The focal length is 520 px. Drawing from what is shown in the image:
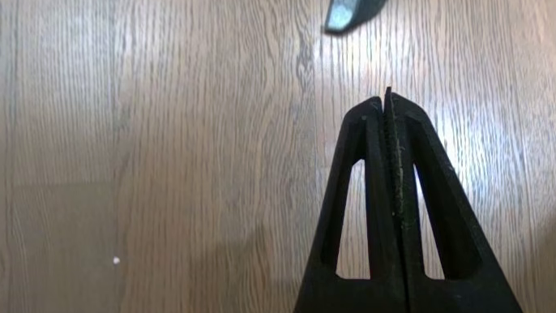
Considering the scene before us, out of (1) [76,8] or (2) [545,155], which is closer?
(2) [545,155]

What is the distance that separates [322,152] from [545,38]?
1.040 feet

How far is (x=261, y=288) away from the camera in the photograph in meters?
0.630

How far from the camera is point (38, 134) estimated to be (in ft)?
2.244

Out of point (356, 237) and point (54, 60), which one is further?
point (54, 60)

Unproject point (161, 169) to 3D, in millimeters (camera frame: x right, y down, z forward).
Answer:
(-141, 14, 659)

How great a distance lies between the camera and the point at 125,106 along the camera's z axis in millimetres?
673

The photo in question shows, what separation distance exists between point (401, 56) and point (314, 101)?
12.4 centimetres

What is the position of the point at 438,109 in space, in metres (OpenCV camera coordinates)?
(0.195, -0.059, 0.621)

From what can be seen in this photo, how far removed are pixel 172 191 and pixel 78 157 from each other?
126 mm

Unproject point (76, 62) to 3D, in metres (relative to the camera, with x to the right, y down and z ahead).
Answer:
(-0.253, -0.121, 0.687)

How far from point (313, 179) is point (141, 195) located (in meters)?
0.209

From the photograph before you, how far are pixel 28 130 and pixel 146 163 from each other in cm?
15.6

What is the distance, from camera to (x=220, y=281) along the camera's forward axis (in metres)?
0.637

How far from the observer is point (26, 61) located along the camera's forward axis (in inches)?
27.39

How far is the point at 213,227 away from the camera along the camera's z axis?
0.644 metres

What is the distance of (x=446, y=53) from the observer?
629 mm

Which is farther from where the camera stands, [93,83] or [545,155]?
[93,83]

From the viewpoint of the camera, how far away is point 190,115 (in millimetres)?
661

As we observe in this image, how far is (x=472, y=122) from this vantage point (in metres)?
0.617

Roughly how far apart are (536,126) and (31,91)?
631 mm
